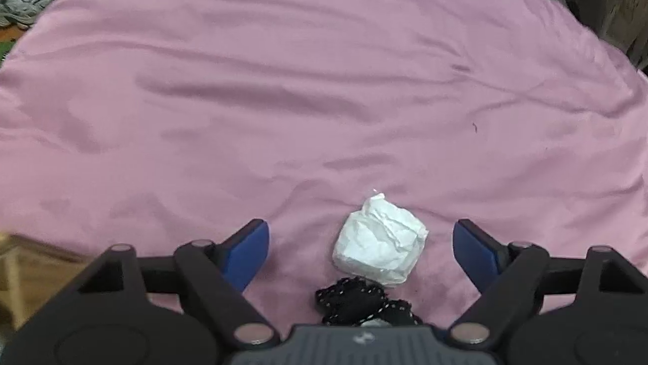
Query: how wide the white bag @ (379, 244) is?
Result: roughly 4.3 cm
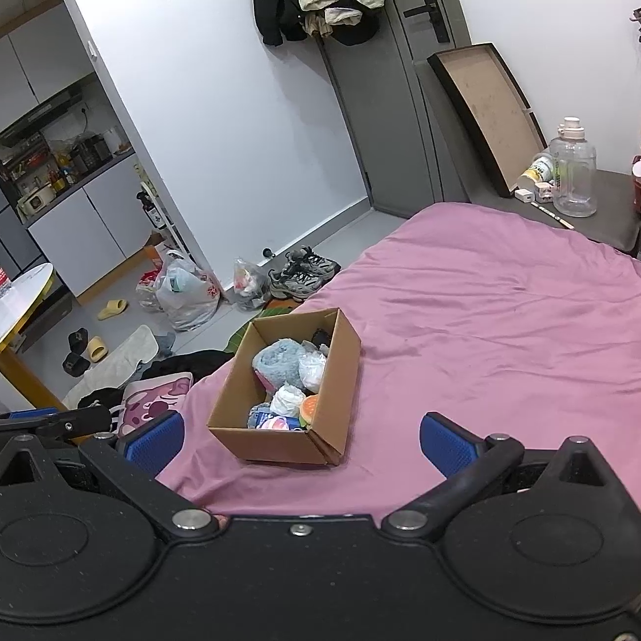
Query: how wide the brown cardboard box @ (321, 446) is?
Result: roughly 18.1 cm
